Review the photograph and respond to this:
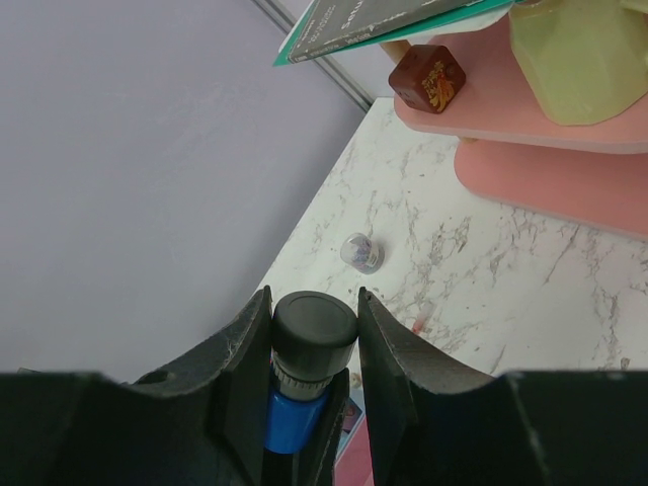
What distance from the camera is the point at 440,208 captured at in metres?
0.660

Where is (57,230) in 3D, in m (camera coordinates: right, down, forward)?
(-0.519, -0.027, 0.768)

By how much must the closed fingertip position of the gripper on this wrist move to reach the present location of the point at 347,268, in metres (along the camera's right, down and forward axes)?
(0.051, 0.027, 0.610)

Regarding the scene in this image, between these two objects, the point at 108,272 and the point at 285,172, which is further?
the point at 285,172

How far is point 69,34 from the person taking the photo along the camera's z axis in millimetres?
685

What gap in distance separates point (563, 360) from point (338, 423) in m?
0.378

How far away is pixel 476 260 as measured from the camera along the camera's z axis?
0.568 meters

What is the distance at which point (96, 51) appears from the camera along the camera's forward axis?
2.335ft

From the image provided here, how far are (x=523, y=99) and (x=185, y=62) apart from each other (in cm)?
65.9

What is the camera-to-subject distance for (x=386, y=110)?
91.0 centimetres

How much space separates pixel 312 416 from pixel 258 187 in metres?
0.829

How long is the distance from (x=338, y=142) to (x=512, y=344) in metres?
0.687

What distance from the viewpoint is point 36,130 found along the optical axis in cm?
70.4

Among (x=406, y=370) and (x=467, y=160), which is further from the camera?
(x=467, y=160)

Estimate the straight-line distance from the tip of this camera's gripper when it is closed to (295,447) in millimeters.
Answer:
66

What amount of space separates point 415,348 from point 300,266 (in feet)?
2.587

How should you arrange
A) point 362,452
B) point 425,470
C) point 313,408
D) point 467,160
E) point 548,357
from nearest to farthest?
point 425,470
point 313,408
point 548,357
point 362,452
point 467,160

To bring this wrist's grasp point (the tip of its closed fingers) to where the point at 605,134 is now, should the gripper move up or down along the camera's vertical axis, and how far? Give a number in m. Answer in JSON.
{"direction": "up", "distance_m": 0.108}

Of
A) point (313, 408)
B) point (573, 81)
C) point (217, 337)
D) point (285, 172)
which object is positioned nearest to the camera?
point (217, 337)

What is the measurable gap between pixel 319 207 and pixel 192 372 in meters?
0.862

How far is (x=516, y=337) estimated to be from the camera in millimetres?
479

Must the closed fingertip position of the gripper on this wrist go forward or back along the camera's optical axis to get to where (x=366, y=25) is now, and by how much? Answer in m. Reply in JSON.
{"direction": "forward", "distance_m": 0.125}

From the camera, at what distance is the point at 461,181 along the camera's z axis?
0.620 meters

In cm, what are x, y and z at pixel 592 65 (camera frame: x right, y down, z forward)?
(19.6, -12.9, 28.3)

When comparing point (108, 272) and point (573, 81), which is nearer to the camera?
point (573, 81)

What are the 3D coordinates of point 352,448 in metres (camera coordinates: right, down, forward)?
(0.039, 0.257, 0.495)

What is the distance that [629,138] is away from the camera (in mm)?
297
